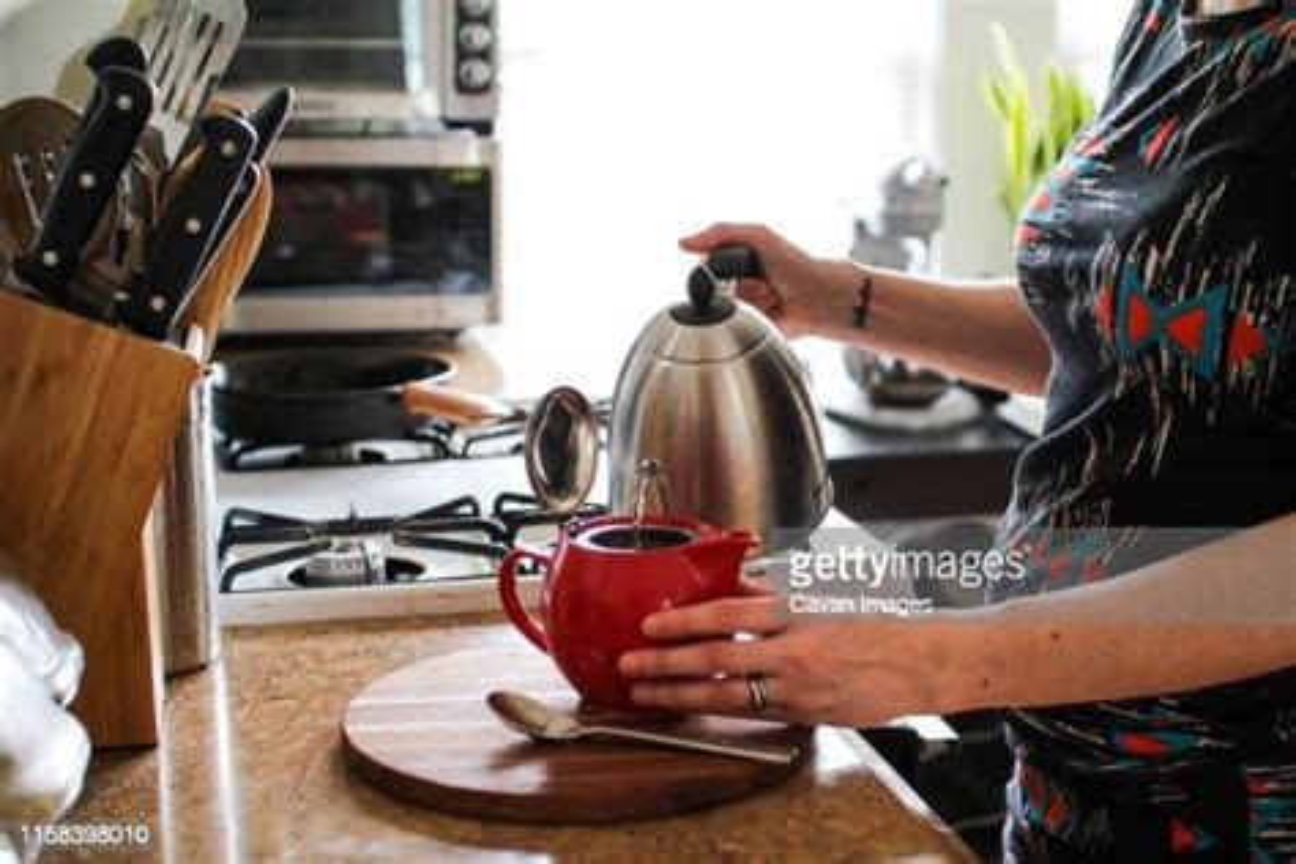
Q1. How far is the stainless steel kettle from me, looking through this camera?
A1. Its depth is about 1.93 m.

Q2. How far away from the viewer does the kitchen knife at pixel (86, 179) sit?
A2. Around 1.57 m.

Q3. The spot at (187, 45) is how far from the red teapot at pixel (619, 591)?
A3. My estimate is 0.47 m.

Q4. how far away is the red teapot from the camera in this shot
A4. About 1.63 m from the camera.

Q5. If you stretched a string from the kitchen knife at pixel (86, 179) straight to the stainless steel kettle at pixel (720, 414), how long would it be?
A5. Close to 0.54 m.

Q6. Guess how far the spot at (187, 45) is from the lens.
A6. Roughly 1.75 m.

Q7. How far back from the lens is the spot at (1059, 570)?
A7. I'd say 1.79 m.

